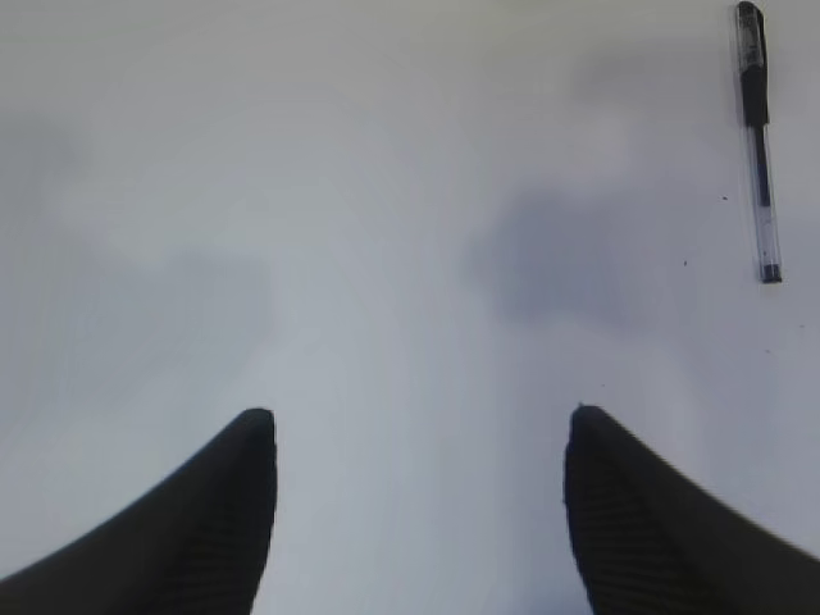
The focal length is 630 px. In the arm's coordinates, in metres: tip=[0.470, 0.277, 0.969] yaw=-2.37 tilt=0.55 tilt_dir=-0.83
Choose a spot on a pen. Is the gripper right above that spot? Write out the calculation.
Pen: at (766, 246)
Where the gripper would land: (409, 422)
Gap right in the picture ≈ 0.182 m
Gap up in the picture ≈ 0.091 m
Picture right, in the arm's axes = (cos(yaw), sin(yaw)) = (cos(-2.37), sin(-2.37)) = (-0.717, -0.697)
Picture up, in the arm's axes = (-sin(yaw), cos(yaw)) = (0.697, -0.717)
Move = gap right × picture right + gap up × picture up = 0.182 × (-0.717, -0.697) + 0.091 × (0.697, -0.717) = (-0.067, -0.192) m
New position = tip + move = (0.470, 0.277) + (-0.067, -0.192) = (0.403, 0.085) m
Distance to move = √((-0.067)² + (-0.192)²) = 0.203 m
Lined up (within 0.02 m)? 0.203 ≥ 0.02, so no
